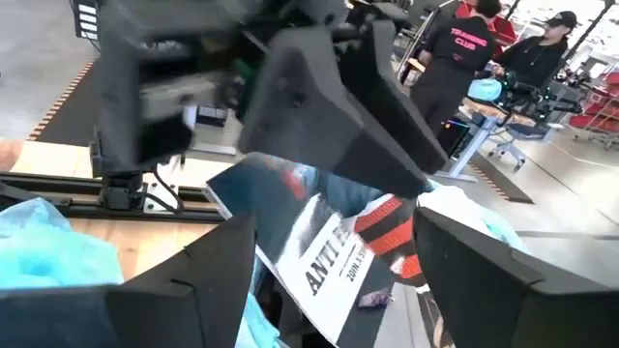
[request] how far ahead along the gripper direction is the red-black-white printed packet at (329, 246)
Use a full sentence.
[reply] Along the tool axis, the red-black-white printed packet at (329, 246) sits beyond the tool tip by 8.4 centimetres.
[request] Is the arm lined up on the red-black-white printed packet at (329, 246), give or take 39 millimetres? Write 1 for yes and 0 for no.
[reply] 0
